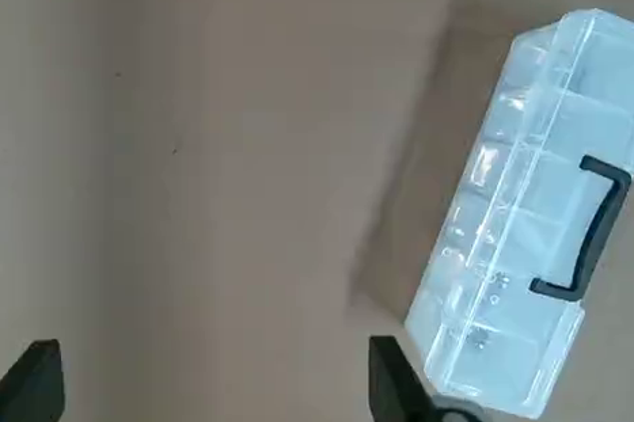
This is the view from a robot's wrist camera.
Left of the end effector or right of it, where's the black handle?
right

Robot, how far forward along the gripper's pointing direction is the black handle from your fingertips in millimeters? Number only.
301

